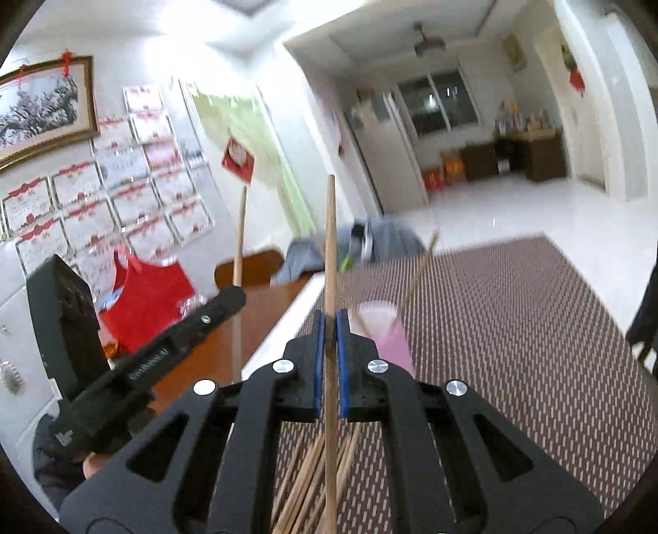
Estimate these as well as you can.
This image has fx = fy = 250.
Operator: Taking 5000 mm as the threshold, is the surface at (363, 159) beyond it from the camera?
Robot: No.
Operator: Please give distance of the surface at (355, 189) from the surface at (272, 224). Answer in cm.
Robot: 105.9 cm.
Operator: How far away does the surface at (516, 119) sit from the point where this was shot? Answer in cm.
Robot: 291.9 cm.
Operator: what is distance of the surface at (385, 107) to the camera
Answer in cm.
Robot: 303.6 cm.
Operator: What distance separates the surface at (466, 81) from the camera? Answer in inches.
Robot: 126.2 in.
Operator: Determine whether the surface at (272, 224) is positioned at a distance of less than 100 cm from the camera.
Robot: No.
